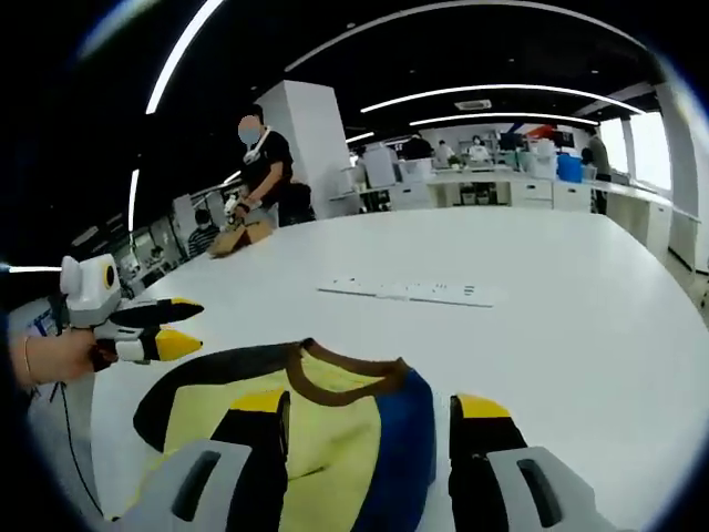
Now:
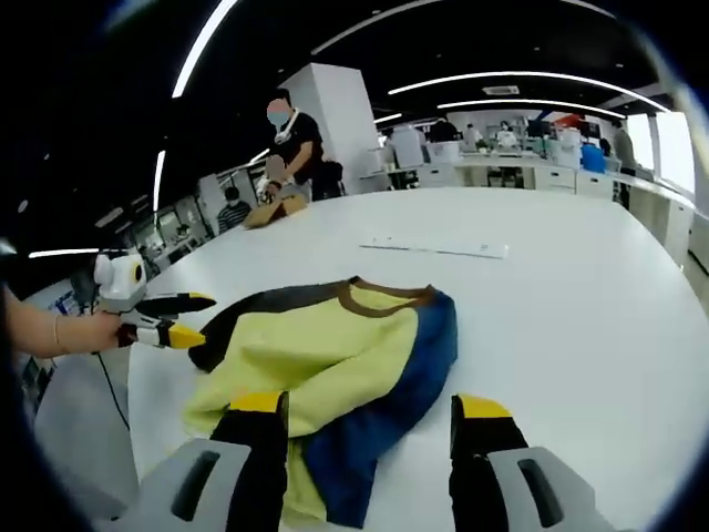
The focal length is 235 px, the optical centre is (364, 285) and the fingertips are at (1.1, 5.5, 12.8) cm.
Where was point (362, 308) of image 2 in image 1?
[316, 389]
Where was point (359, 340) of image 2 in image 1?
[312, 444]
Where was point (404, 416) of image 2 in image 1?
out of view
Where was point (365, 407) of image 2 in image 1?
out of view
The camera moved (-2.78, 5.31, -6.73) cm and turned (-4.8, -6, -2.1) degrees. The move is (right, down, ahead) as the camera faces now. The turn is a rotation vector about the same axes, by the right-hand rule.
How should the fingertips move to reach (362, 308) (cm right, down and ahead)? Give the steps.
In image 1: (316, 389)
Lens distortion: too large to triangulate
Depth by eye ≈ 28.9 cm
Right of the camera = (x − centre x) × depth / focal length = (362 − 364) × 28.9 / 235 = -0.2 cm
Down from the camera = (y − centre y) × depth / focal length = (308 − 285) × 28.9 / 235 = 2.8 cm
Offset = (right, down, depth) − fingertips = (-0.2, 2.8, 28.9) − (1.1, 5.5, 12.8) = (-1.3, -2.7, 16.1) cm
Between the fingers? no
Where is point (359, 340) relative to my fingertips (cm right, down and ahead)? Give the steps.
In image 1: (312, 444)
Lens distortion: too large to triangulate
Depth by eye ≈ 22.0 cm
Right of the camera = (x − centre x) × depth / focal length = (359 − 364) × 22.0 / 235 = -0.5 cm
Down from the camera = (y − centre y) × depth / focal length = (340 − 285) × 22.0 / 235 = 5.1 cm
Offset = (right, down, depth) − fingertips = (-0.5, 5.1, 22.0) − (1.1, 5.5, 12.8) = (-1.6, -0.4, 9.2) cm
Between the fingers? no
